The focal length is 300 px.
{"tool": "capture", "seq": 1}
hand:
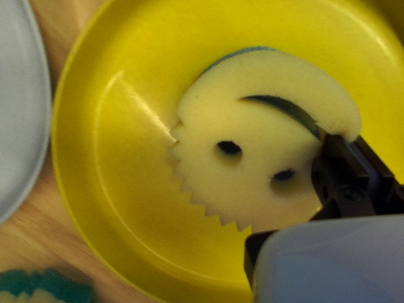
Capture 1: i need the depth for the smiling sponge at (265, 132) 14.4cm
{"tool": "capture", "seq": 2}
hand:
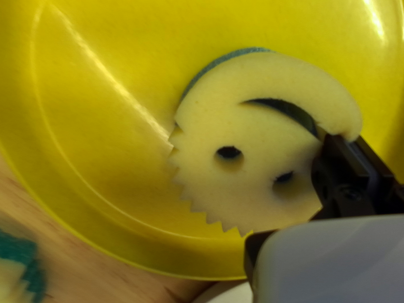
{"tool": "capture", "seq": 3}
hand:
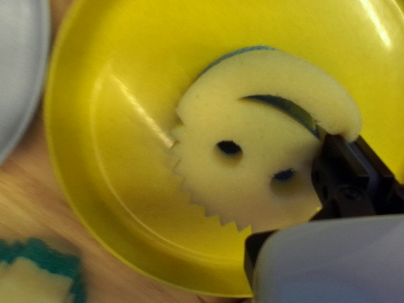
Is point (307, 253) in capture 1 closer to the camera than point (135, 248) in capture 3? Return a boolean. true
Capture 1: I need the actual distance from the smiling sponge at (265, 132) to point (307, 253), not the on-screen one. 8.3cm
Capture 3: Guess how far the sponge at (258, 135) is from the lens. 14.8cm
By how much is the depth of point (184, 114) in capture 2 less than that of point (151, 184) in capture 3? 6.1cm
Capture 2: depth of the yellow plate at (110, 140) 18.5cm
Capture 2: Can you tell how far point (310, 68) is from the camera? 12.7cm
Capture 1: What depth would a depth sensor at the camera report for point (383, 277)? 6.1cm
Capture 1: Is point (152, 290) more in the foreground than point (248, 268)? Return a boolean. false
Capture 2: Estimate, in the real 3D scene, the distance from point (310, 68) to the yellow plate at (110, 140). 12.1cm
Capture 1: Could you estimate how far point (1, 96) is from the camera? 18.6cm
